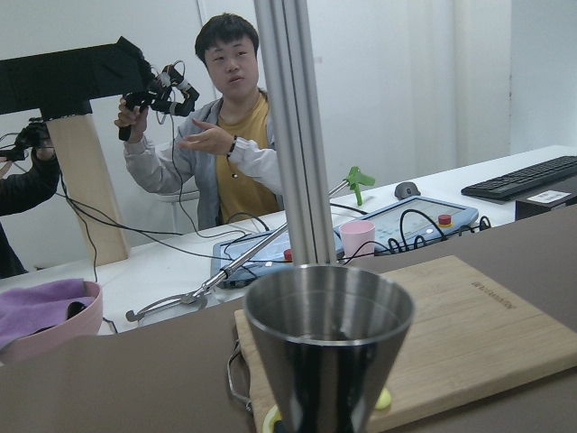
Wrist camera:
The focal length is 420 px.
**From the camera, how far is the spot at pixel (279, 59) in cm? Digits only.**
52.8

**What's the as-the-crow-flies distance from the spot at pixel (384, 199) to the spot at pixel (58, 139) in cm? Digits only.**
91.6

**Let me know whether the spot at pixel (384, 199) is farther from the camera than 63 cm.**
Yep

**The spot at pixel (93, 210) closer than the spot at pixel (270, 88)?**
Nope

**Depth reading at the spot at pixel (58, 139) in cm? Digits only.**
104.0

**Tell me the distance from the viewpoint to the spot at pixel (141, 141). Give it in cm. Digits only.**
121.1

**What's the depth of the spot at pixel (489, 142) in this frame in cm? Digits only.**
229.2

